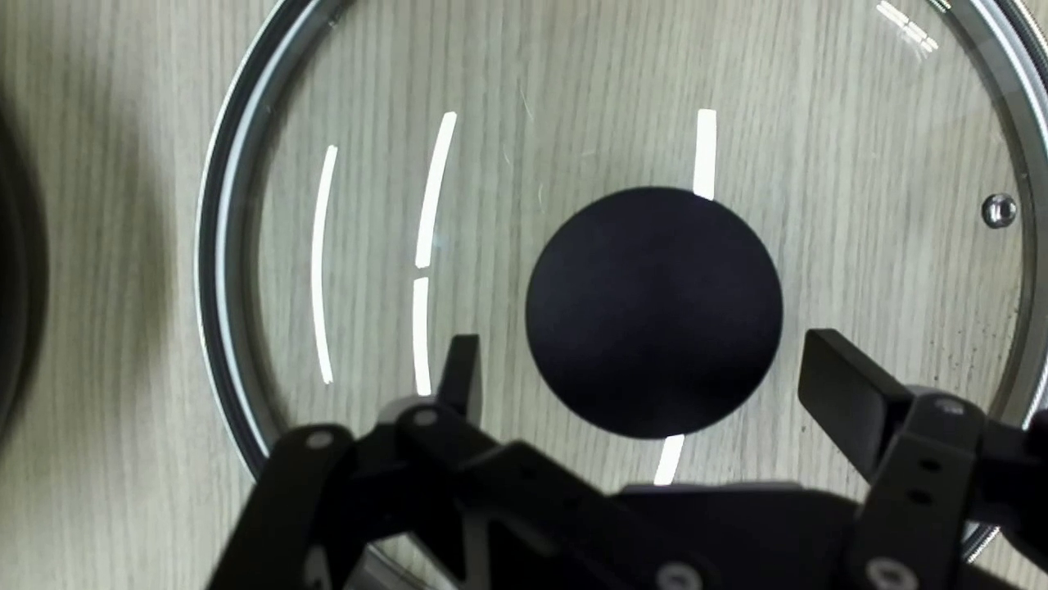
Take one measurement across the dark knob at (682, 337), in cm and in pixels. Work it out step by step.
True span ≈ 5.7 cm
Edges: (562, 224), (748, 399)
Span in the image = sqrt((748 - 562)^2 + (399 - 224)^2) = 255 px
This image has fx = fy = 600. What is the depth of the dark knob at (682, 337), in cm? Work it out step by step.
Distance from the camera = focal length * true span / span in the image = 600 * 5.7 / 255 = 13.4 cm
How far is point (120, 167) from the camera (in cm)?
20.0
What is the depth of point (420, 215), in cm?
19.7
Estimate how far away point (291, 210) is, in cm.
19.9
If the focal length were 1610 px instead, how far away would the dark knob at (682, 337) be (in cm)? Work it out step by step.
Distance from the camera = focal length * true span / span in the image = 1610 * 5.7 / 255 = 36.0 cm
